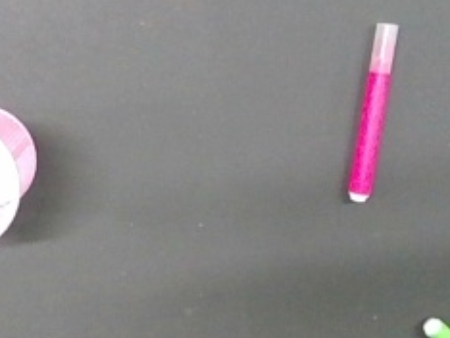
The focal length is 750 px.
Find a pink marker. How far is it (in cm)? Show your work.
Location: (385, 33)
Edges: (358, 202), (389, 23)
Span in the image = √((389 - 358)² + (202 - 23)²) = 182 px
True span ≈ 13.4 cm
Distance from the camera = focal length · true span / span in the image = 750 · 13.4 / 182 = 55.2 cm
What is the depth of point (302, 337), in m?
0.597
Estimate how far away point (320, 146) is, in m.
0.565
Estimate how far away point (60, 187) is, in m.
0.573
